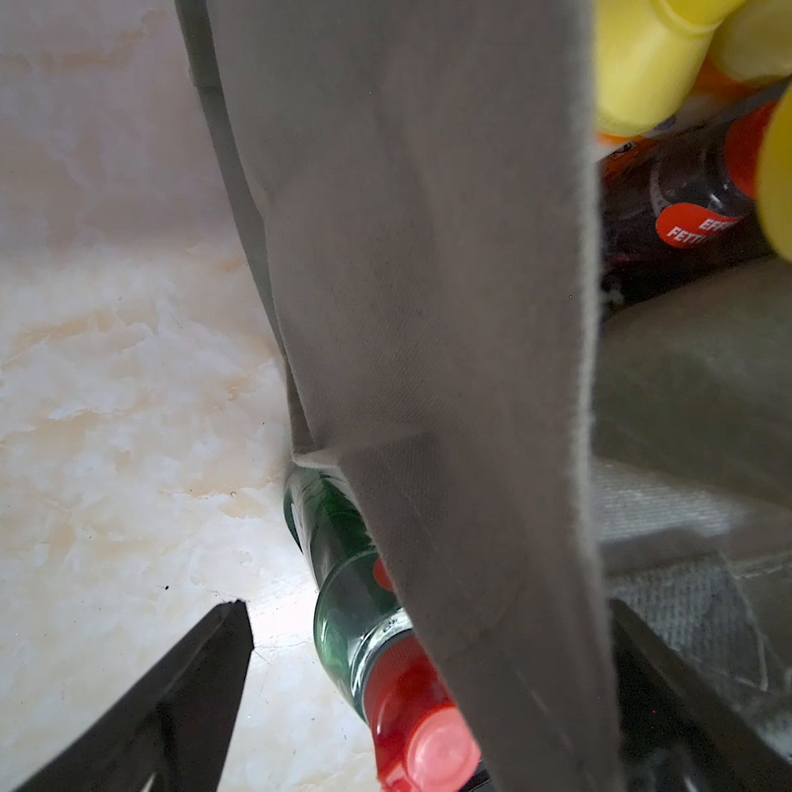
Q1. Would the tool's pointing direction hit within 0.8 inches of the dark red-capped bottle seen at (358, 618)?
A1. No

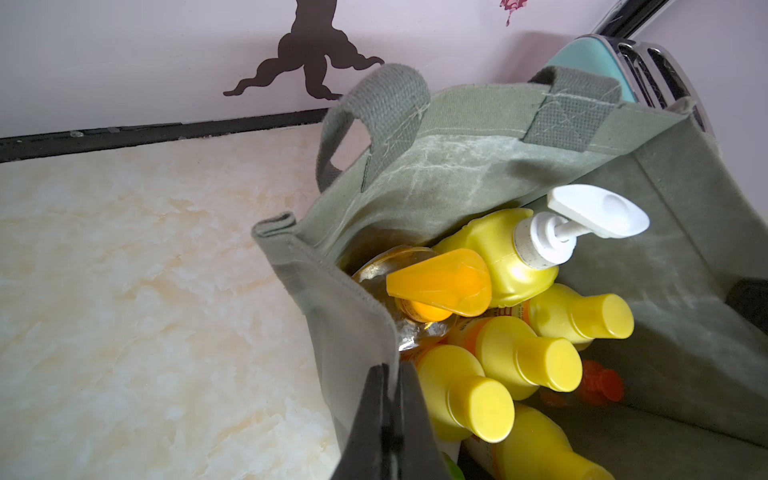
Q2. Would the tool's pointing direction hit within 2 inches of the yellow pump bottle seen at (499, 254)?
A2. No

